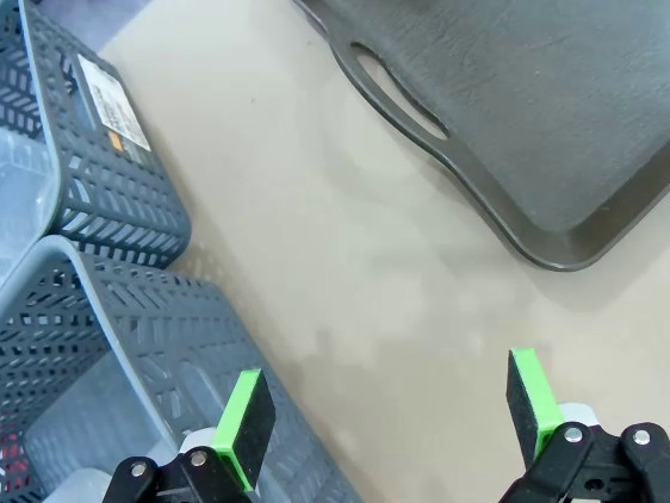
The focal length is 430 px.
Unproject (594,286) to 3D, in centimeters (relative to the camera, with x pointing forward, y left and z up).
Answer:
(21.6, -14.8, -2.0)

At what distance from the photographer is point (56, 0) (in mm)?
1756

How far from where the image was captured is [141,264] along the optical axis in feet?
0.812

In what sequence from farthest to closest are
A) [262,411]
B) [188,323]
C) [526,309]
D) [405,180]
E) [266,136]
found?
[266,136]
[405,180]
[526,309]
[188,323]
[262,411]

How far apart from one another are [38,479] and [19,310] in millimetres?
257

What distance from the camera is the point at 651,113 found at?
8.22 inches

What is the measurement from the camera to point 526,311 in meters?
0.226

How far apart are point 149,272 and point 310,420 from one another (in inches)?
5.12

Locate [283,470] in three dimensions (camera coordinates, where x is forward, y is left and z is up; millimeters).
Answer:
(187, 25, -104)

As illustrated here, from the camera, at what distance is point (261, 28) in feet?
0.943

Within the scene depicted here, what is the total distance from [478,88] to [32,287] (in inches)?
10.48

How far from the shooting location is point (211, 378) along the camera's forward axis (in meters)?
0.190

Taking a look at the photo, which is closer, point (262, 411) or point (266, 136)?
point (262, 411)

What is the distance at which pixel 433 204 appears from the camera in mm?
245

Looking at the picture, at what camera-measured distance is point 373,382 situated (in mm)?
244

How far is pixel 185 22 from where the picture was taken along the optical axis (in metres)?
0.308

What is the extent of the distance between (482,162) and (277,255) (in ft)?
0.443

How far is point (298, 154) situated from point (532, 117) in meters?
0.146

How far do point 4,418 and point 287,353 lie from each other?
25.6 cm

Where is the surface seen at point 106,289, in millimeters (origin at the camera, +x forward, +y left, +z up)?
(156, 91, -15)

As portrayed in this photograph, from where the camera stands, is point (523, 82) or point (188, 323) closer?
point (188, 323)

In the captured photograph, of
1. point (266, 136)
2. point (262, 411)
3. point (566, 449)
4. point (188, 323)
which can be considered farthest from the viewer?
point (266, 136)

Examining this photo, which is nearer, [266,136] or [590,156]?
[590,156]
